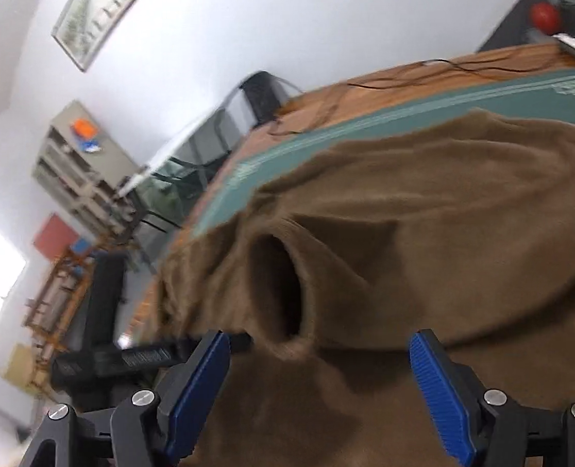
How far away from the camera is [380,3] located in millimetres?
1403

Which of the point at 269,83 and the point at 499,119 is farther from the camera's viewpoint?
the point at 269,83

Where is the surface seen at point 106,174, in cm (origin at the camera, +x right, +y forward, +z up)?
(-187.1, 286.4, 62.3)

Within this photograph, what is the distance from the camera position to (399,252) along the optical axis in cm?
26.7

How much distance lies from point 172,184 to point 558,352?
283.7 centimetres

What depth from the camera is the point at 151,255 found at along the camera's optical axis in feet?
9.551

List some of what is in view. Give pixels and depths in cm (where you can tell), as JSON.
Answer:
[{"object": "curled roll", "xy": [277, 289]}, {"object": "red ball", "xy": [544, 16]}, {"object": "shelf", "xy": [77, 165], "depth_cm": 281.6}]

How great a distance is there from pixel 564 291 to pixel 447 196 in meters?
0.147

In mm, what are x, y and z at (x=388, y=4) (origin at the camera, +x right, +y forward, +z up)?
(525, 1397, 1309)

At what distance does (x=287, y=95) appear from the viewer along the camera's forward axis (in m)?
2.092

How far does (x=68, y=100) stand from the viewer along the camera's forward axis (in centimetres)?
267.8

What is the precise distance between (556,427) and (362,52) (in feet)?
6.664

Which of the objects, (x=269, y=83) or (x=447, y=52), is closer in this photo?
(x=447, y=52)

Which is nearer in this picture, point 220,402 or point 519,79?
point 220,402

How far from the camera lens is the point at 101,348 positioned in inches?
6.44

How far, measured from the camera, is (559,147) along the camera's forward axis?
0.721 feet

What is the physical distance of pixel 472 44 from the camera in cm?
136.5

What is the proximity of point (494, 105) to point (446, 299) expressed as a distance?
1.036ft
